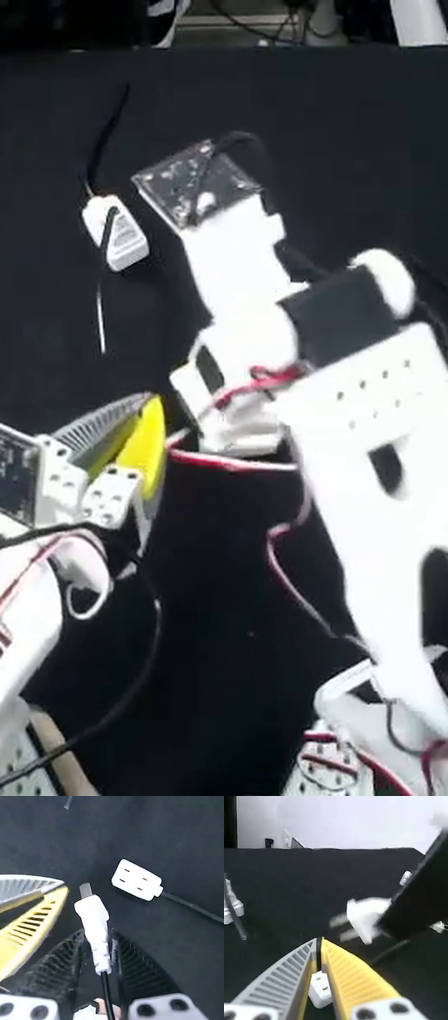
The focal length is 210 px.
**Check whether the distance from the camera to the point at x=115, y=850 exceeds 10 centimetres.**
yes

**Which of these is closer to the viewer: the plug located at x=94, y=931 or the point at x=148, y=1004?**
the point at x=148, y=1004

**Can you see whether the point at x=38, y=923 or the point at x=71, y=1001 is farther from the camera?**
the point at x=38, y=923

